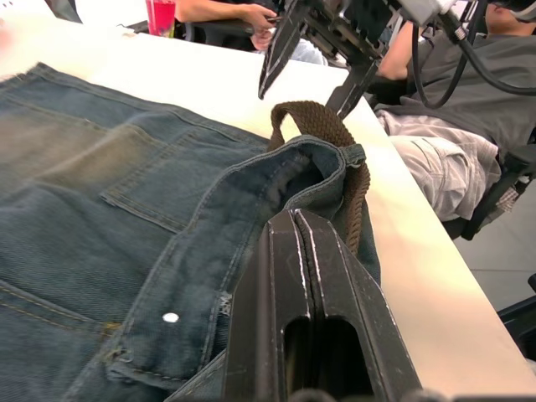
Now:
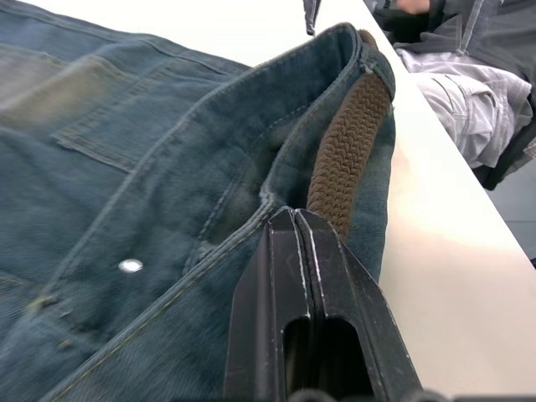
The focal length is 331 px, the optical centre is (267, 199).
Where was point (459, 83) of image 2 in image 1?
[435, 145]
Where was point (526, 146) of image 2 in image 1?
[498, 200]
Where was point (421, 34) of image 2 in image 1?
[401, 98]
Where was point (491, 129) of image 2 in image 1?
[465, 186]
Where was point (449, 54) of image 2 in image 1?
[426, 117]
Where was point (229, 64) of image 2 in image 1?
[242, 133]
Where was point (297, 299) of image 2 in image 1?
on the gripper
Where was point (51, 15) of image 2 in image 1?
[89, 85]
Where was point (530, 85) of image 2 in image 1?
[497, 147]
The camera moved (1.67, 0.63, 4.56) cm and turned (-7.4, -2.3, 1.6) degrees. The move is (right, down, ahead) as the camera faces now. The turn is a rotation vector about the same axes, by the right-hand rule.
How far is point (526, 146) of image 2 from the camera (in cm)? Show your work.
Same point in image 1: (498, 200)
Lens distortion: small
Corrected for the turn = (498, 200) rotated by (7.4, 2.3, -1.6) degrees = (520, 149)
Disparity in x = 520 - 526 = -6 px, too small to triangulate
Estimated depth ≈ 85.9 cm
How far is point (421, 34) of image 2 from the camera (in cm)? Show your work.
Same point in image 1: (401, 98)
Lens distortion: small
Corrected for the turn = (401, 98) rotated by (7.4, 2.3, -1.6) degrees = (420, 42)
Disparity in y = 42 - 34 = 8 px, too small to triangulate
Estimated depth ≈ 97.4 cm
